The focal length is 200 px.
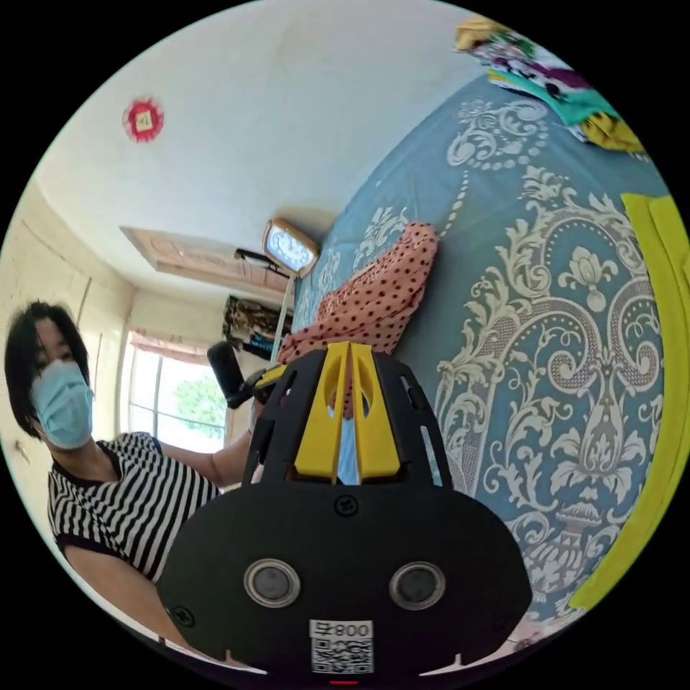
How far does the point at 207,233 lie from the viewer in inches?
51.77

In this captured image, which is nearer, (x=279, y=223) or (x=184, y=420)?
(x=279, y=223)

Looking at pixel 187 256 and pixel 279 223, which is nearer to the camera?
pixel 279 223

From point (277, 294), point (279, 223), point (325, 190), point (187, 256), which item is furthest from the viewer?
point (277, 294)

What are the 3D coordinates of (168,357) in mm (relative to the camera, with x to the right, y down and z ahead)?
(-3525, 114, 3030)

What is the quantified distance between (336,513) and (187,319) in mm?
4423

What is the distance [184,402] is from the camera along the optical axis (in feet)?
10.89

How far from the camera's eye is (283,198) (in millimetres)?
965

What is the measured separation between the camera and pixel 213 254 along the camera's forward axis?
181.1 centimetres

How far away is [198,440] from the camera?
3445 millimetres

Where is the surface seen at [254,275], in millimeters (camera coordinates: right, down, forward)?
(-1213, -992, 2361)

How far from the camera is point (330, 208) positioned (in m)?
1.02

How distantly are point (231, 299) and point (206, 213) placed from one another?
6.683 feet

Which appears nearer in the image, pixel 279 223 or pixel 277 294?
pixel 279 223

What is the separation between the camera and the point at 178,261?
1.97m

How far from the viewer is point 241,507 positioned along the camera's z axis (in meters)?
0.04

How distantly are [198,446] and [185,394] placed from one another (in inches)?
46.84

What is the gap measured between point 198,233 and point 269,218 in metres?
0.81

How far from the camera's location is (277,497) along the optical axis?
46 millimetres

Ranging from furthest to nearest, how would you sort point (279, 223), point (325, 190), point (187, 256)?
point (187, 256), point (279, 223), point (325, 190)

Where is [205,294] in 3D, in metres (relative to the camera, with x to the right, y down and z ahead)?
(-2.438, -0.986, 2.882)

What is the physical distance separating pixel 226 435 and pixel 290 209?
168.83 inches

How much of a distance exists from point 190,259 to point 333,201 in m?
2.15
